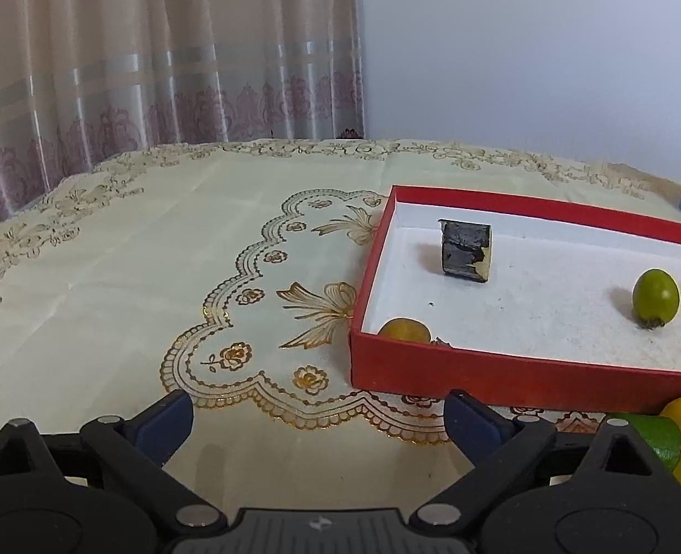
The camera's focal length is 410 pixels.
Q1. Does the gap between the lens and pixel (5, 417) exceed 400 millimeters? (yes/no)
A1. No.

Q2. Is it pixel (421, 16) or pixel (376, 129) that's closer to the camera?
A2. pixel (421, 16)

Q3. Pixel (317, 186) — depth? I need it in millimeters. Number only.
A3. 426

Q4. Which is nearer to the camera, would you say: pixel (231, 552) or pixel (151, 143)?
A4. pixel (231, 552)

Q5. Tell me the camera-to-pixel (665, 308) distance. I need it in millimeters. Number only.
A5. 199

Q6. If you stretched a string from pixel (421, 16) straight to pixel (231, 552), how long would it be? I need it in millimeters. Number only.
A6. 1304

